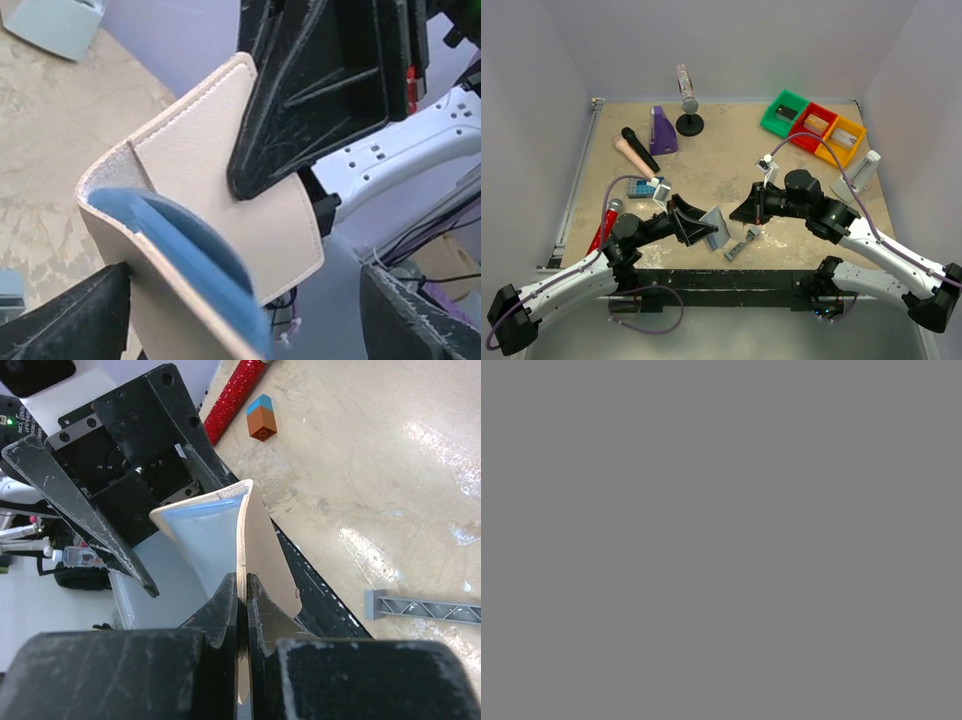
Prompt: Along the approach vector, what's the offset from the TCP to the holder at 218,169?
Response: That'd be 4.2 centimetres.

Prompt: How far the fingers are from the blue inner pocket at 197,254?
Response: It measures 2.0 centimetres.

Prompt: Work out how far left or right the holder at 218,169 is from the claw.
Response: 0.9 centimetres to the left, more or less.

